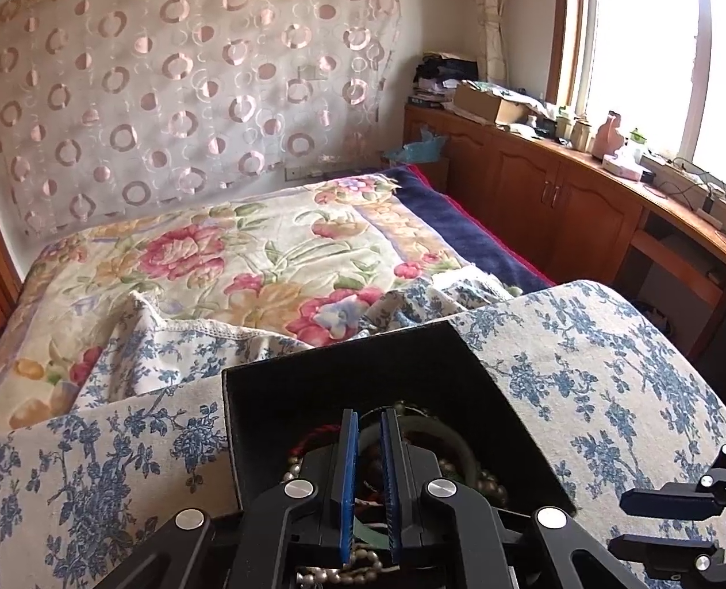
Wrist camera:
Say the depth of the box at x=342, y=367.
18.3 centimetres.
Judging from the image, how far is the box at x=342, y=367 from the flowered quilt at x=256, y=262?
74.2 centimetres.
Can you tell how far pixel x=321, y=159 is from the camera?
192.5 centimetres.
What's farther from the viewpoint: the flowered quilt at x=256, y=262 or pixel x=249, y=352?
The flowered quilt at x=256, y=262.
